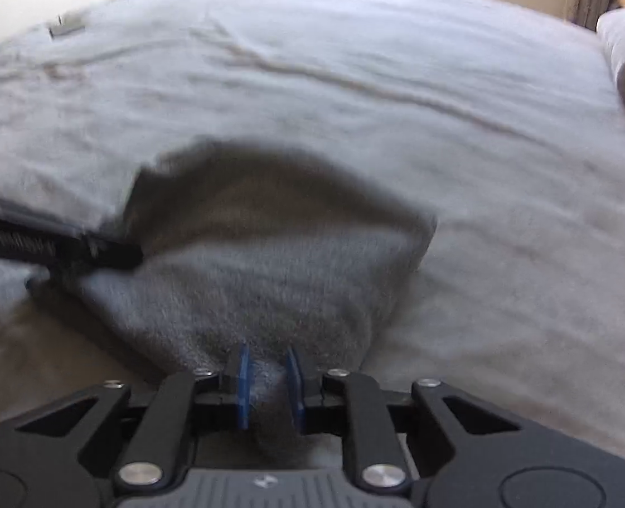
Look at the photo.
How much further from the camera does point (227, 118) appear to be than point (32, 394) (cm)?

20.9 cm

Between point (74, 243) and point (22, 295), how far is it (cm)?

9.0 cm

Please give distance of point (227, 118) from point (342, 318). (Unit: cm)

27.6 cm

Given point (68, 132) and point (22, 295), return the one farther from the camera.

Point (68, 132)

Ranking point (342, 318) and point (310, 235) by distance from the camera, which comes out farther?

Point (310, 235)

